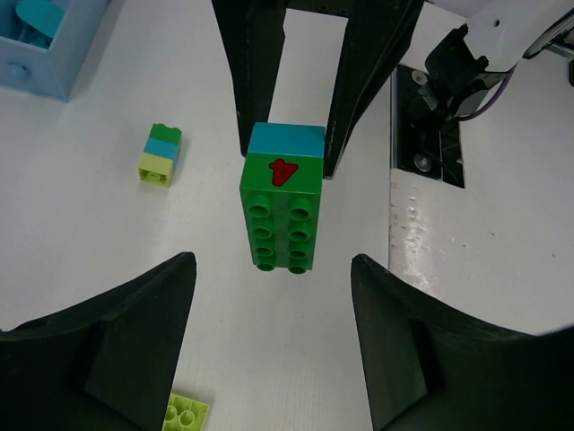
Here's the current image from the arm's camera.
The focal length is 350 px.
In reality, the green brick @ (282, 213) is 0.03m wide.
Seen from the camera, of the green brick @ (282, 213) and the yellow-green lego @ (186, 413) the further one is the yellow-green lego.
